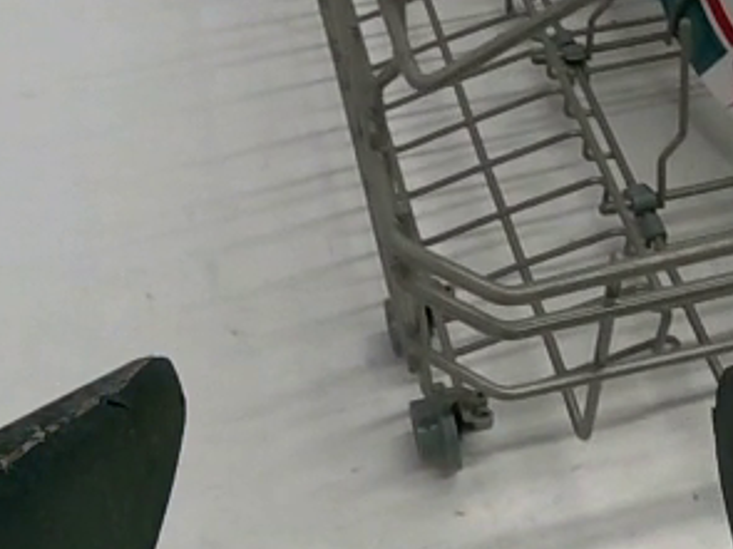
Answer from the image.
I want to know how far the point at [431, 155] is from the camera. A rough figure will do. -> I'd say 50cm.
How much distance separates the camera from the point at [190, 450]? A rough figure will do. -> 42cm, roughly.
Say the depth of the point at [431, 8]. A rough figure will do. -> About 52cm from the camera.
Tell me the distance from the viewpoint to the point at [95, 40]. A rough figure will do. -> Looks like 59cm.
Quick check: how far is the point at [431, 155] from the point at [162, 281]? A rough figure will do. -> roughly 15cm
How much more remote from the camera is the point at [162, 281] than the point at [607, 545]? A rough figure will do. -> Roughly 10cm.
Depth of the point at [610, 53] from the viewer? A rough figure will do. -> The depth is 51cm.
